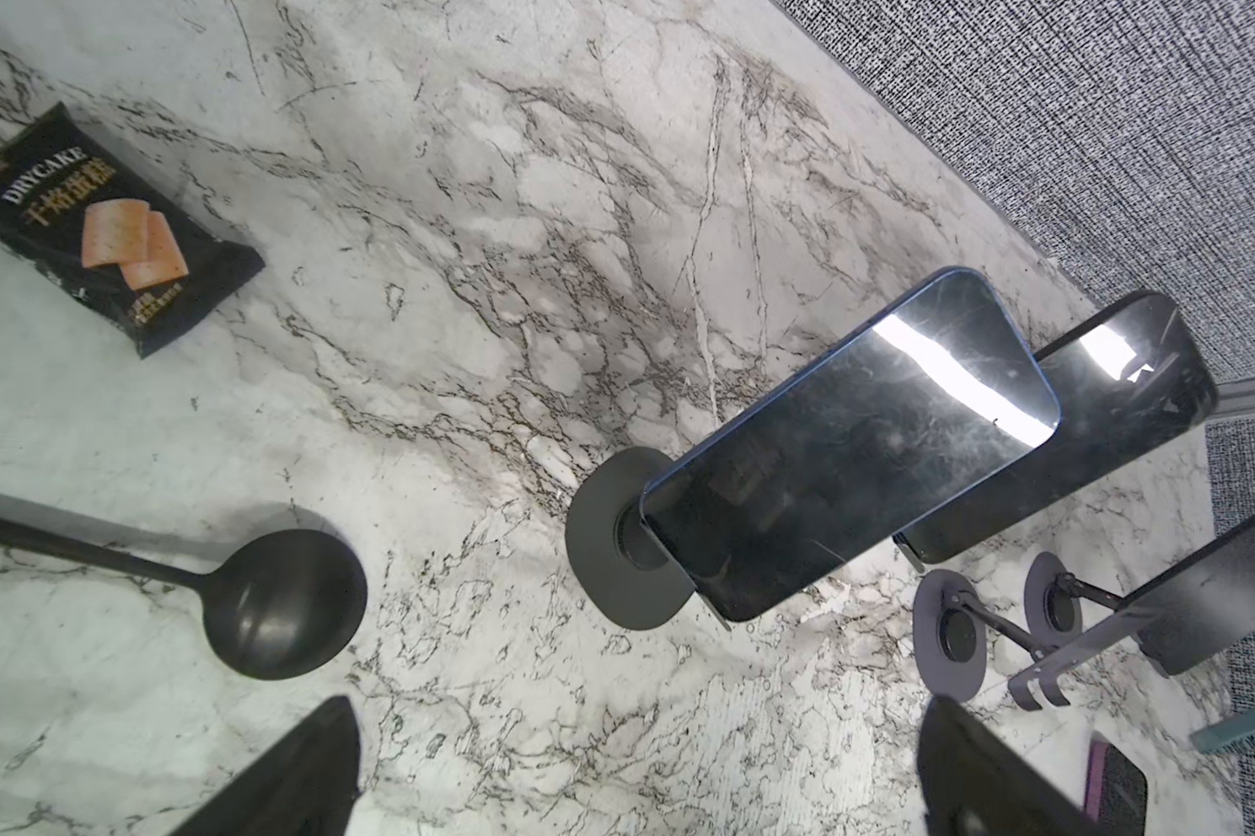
narrower than 0.09 m, the phone near <924, 404>? Write 1 for yes and 0 for no. Answer: 1
What depth does the camera see the snack packet near <47, 196> at, in m? Round it. Answer: 0.18
